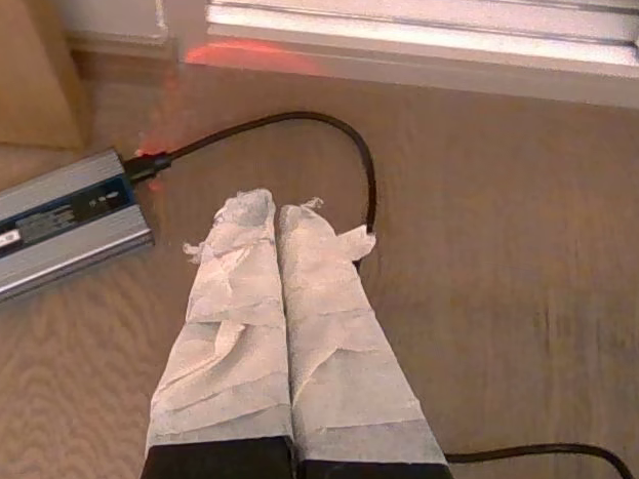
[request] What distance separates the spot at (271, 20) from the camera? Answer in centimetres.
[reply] 77.3
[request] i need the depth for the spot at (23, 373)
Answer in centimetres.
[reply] 67.5
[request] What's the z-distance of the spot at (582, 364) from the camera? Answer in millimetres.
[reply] 777
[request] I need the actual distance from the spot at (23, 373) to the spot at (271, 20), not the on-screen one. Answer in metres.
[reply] 0.483
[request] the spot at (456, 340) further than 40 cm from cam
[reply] yes
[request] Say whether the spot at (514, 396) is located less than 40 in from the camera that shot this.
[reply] yes
